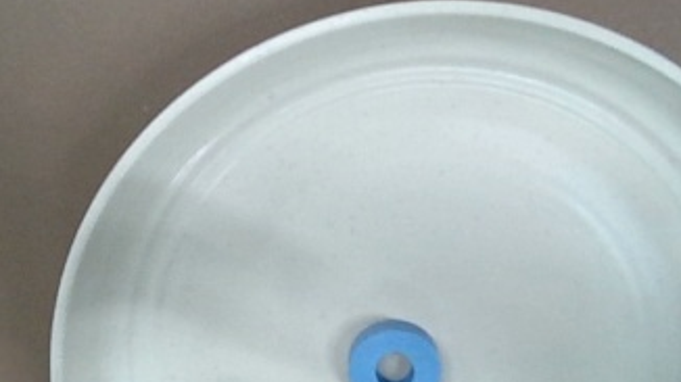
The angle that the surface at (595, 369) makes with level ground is 2 degrees.
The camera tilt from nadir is 13 degrees.
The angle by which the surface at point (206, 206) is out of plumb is 70 degrees.
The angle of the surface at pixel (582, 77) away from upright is 66 degrees.
